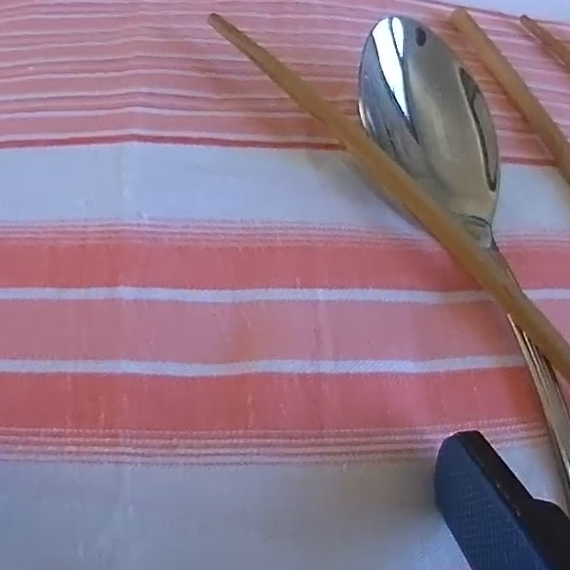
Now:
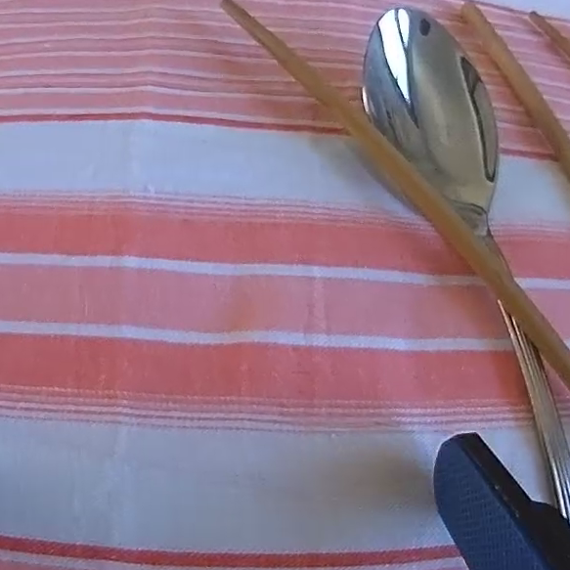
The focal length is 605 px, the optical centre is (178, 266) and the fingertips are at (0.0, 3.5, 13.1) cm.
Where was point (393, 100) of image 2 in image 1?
[391, 114]
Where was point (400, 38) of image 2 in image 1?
[395, 50]
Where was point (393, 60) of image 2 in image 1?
[389, 72]
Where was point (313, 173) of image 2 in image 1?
[312, 192]
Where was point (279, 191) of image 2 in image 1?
[276, 212]
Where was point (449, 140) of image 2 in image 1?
[449, 152]
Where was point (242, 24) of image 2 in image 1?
[231, 40]
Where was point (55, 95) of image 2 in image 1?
[42, 119]
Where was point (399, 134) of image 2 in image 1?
[399, 149]
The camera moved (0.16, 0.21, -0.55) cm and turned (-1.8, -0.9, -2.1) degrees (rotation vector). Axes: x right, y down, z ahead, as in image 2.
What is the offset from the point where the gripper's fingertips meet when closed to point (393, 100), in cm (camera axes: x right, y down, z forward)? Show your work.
In image 1: (391, 114)
Lens distortion: large, but it mostly cancels out here
With the camera's turn undone = (391, 114) rotated by (1.8, 0.9, 2.1) degrees = (409, 101)
Disparity in x = 409 − 393 = 16 px
Pixels from centre = 409 − 178 = 231 px
Depth = (focal length × move right − pixels from centre × move ahead) ÷ disparity = (605 × 0.16 − 231 × (-0.55)) ÷ 16 = (96.8 − (-127.05)) ÷ 16 = 223.85 ÷ 16 = 14.0 cm
Right of the camera ≈ 5.4 cm
Down from the camera ≈ -4.1 cm
Offset = (right, down, depth) − fingertips = (5.4, -4.1, 14.0) − (0.0, 3.5, 13.1) = (5.4, -7.6, 0.9) cm
Between the fingers? no
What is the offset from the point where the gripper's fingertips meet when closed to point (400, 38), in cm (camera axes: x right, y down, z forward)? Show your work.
In image 1: (395, 50)
Lens distortion: too large to triangulate
Depth ≈ 14.8 cm
Right of the camera ≈ 6.0 cm
Down from the camera ≈ -6.2 cm
Offset = (right, down, depth) − fingertips = (6.0, -6.2, 14.8) − (0.0, 3.5, 13.1) = (6.0, -9.7, 1.7) cm
Between the fingers? no
